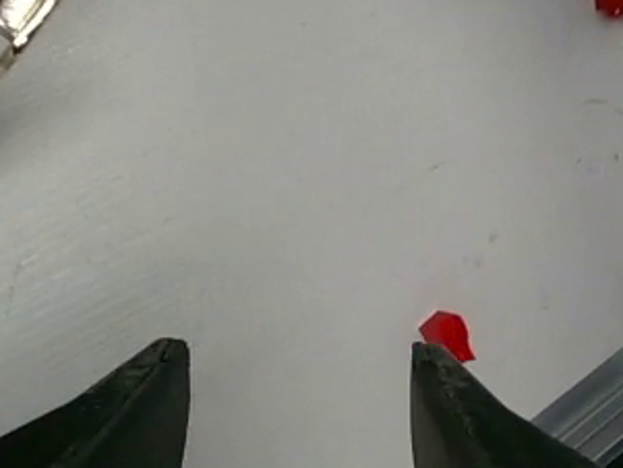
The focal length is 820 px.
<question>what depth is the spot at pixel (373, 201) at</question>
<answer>40.0 centimeters.</answer>
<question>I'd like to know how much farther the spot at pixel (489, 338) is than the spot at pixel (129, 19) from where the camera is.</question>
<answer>9.1 centimeters.</answer>
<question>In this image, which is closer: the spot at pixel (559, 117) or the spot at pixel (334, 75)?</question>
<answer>The spot at pixel (334, 75).</answer>
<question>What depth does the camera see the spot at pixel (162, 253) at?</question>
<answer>35.5 centimeters.</answer>
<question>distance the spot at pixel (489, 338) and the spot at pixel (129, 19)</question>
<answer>24.3 centimeters.</answer>
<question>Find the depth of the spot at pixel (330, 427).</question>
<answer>39.5 centimeters.</answer>
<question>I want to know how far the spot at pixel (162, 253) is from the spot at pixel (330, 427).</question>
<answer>12.0 centimeters.</answer>
